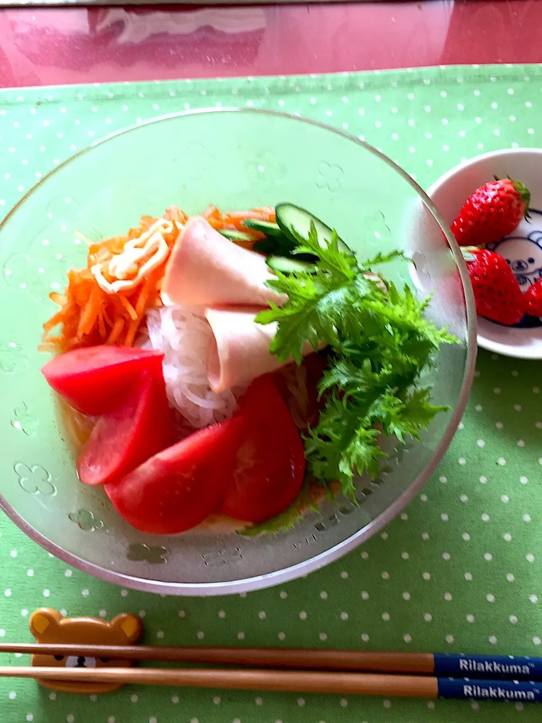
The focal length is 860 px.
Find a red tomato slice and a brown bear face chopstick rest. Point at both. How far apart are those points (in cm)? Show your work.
Red tomato slice: at (265, 457), depth ~ 29.7 cm
Brown bear face chopstick rest: at (83, 635), depth ~ 31.4 cm
Difference across the image ~ 9.4 cm
Depth difference = 31.4 - 29.7 = 1.7 cm
Distance = sqrt(difference across the image**2 + depth difference**2) = sqrt(9.4**2 + 1.7**2) = 9.6 cm
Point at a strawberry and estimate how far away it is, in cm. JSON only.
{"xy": [492, 212], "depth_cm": 35.9}
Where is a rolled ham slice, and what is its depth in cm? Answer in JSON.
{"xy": [215, 271], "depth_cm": 30.1}
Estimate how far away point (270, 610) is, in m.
0.316
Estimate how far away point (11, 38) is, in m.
0.434
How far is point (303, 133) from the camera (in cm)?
34.3
